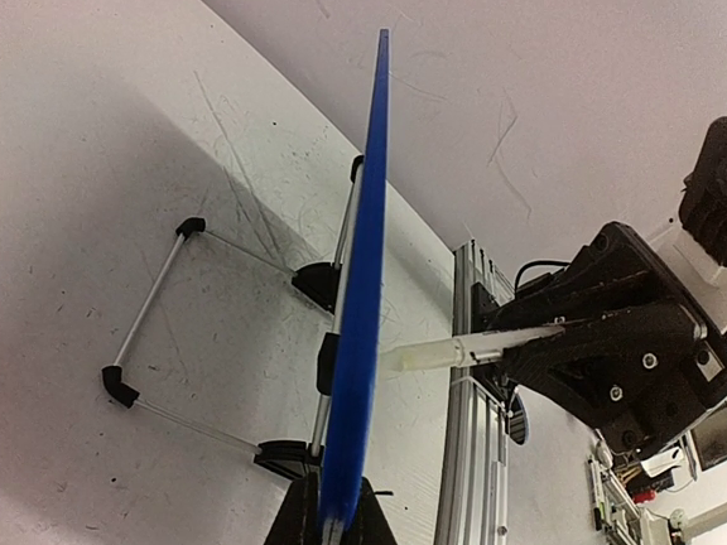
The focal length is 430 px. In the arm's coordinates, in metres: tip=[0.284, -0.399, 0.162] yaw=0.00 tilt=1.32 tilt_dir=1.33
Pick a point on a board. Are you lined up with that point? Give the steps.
Board: at (364, 231)
Spot straight below the gripper: (129, 534)
Error right in the picture ≈ -0.030 m (as if seen from straight overhead; perspective puts the point's pixel right of the landing spot)
Error up in the picture ≈ 0.034 m
Picture right, in the arm's axes = (cos(yaw), sin(yaw)) = (cos(0.00), sin(0.00)) = (1.000, 0.000)
Picture up, in the arm's axes = (-sin(yaw), cos(yaw)) = (0.000, 1.000)
Move = error right · picture right + error up · picture up = -0.030 · (1.000, 0.000) + 0.034 · (0.000, 1.000) = (-0.030, 0.034) m
Target = tip + move = (0.284, -0.399) + (-0.030, 0.034) = (0.254, -0.365) m
Distance to move = √((-0.030)² + 0.034²) = 0.045 m
Lined up (within 0.02 m)? 0.045 ≥ 0.02, so no
